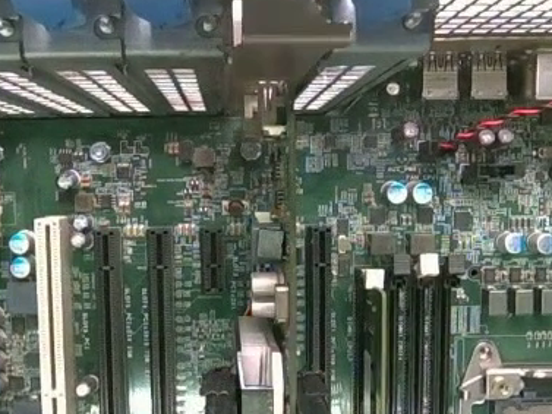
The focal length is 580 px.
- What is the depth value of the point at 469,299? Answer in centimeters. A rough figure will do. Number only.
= 23
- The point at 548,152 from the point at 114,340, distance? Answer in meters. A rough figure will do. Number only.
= 0.19
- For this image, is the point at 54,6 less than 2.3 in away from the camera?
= No.
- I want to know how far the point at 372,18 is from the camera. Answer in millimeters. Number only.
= 112
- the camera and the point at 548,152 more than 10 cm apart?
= Yes.
